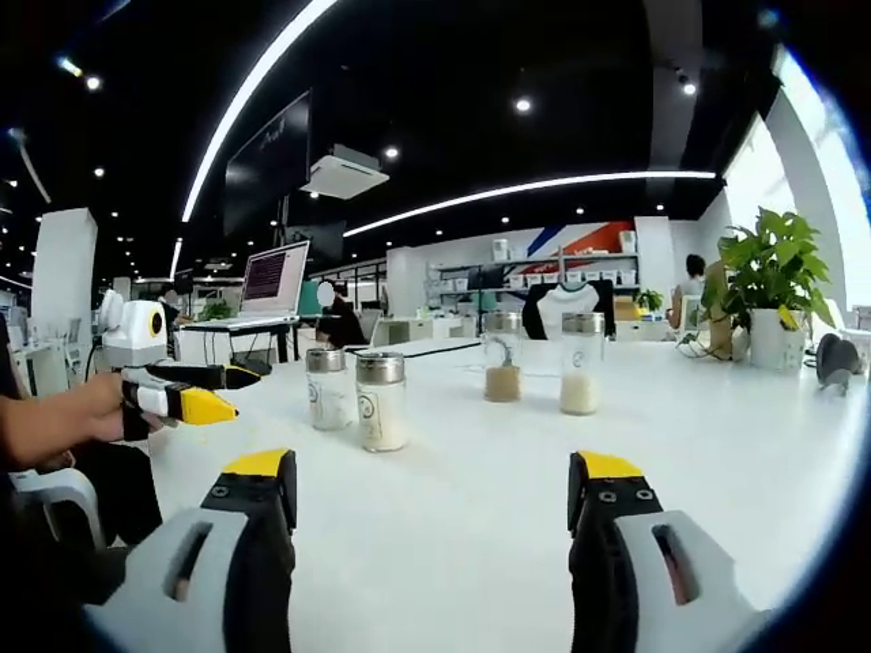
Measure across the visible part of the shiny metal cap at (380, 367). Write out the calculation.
Real size ~ 4.0 cm
Edges: (357, 367), (403, 367)
Apparent size = 403 - 357 = 46 px
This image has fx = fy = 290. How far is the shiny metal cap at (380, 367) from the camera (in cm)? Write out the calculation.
Distance = focal length * real size / apparent size = 290 * 4.0 / 46 = 25.2 cm
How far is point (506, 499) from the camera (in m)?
0.162
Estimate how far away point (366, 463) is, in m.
0.220
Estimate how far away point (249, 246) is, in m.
4.691
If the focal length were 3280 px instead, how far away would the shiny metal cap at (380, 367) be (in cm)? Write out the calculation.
Distance = focal length * real size / apparent size = 3280 * 4.0 / 46 = 285.2 cm
